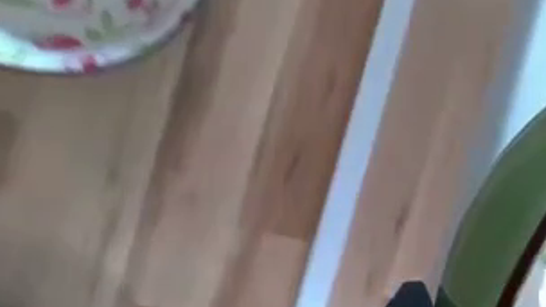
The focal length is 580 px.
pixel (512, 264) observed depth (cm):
7
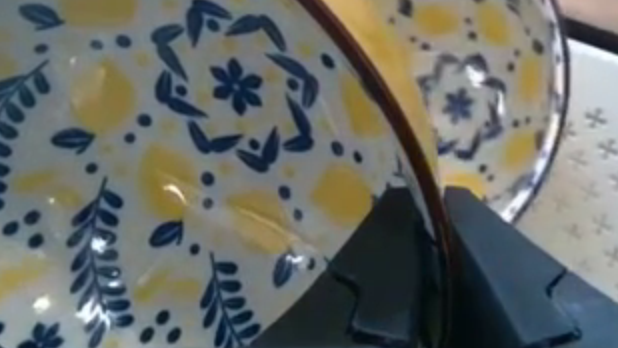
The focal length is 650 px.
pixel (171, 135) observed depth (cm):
15
